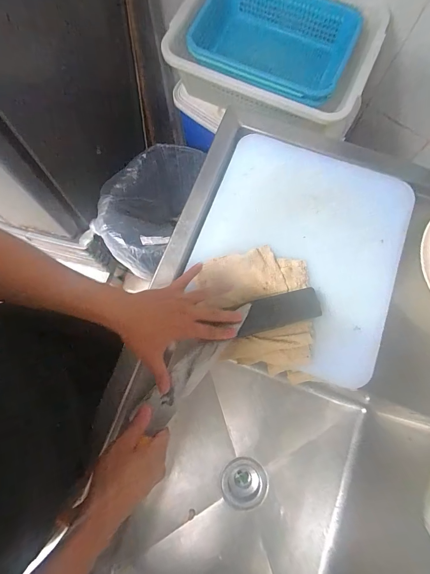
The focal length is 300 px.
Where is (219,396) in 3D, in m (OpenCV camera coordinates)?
(0.014, 0.305, 0.850)

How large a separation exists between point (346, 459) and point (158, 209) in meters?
0.924

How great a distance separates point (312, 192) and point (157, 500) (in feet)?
2.659

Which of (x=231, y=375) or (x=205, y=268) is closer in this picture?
(x=205, y=268)

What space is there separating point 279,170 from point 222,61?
33.4 centimetres

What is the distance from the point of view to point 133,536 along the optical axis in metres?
0.728

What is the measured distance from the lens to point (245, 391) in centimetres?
85.4

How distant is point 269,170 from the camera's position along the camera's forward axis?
1.833ft

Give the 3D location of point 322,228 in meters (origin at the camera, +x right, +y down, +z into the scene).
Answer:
(0.192, -0.104, 0.544)

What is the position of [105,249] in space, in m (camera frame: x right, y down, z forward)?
(-0.383, -0.130, 1.062)

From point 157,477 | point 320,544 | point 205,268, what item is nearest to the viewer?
point 157,477

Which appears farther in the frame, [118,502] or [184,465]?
[184,465]

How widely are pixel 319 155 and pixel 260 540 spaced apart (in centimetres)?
92.7

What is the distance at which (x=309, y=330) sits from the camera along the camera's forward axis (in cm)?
49.2

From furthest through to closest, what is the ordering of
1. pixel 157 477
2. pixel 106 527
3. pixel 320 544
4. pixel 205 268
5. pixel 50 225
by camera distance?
1. pixel 50 225
2. pixel 320 544
3. pixel 205 268
4. pixel 157 477
5. pixel 106 527

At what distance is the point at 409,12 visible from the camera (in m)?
0.683

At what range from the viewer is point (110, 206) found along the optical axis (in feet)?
2.945

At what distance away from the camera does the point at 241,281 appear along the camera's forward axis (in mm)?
509

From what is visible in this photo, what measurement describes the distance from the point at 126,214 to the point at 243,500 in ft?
2.878

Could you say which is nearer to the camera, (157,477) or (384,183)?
(157,477)

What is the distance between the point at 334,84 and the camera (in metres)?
0.650

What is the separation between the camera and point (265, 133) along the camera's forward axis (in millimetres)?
579

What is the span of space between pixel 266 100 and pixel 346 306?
17.78 inches
